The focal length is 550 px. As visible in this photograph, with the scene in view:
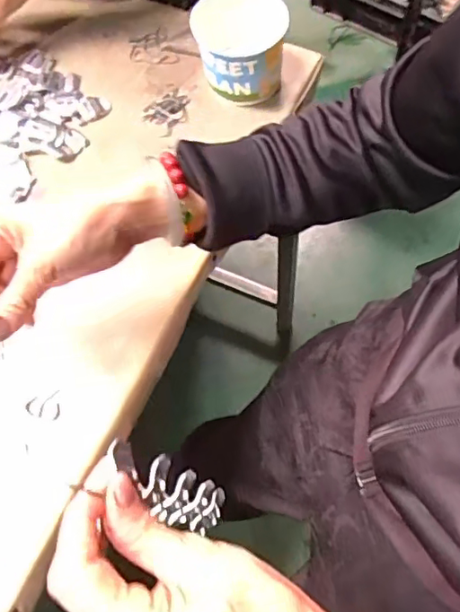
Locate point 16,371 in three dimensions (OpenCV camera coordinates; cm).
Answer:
(-16.9, 5.1, 46.5)

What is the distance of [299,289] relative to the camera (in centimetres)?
123.3

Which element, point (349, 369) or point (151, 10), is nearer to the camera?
point (349, 369)

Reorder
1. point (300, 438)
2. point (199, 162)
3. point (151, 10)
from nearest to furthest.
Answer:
point (199, 162), point (300, 438), point (151, 10)

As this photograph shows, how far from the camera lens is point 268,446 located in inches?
24.17

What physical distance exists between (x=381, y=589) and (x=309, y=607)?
0.196m

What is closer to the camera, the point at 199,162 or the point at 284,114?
the point at 199,162

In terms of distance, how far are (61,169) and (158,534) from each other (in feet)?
1.334

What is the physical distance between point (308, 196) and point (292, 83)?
24.8 cm

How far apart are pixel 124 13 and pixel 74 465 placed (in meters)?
0.503

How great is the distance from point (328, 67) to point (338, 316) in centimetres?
80.9

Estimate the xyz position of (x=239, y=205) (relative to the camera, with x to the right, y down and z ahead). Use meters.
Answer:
(0.008, -0.071, 0.382)

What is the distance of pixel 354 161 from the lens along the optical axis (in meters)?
0.386

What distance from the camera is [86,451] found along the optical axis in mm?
452

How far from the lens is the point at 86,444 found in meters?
0.454

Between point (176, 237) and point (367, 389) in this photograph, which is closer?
point (176, 237)

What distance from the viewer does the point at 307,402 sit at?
0.520m

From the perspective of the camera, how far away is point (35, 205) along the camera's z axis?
0.544 meters

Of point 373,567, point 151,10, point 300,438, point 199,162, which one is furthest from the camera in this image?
point 151,10

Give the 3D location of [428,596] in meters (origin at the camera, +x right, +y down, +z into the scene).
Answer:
(0.141, 0.204, 0.385)

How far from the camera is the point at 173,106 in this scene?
1.887 ft

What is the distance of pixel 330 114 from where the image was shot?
383 millimetres

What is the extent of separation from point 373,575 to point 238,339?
0.822 meters
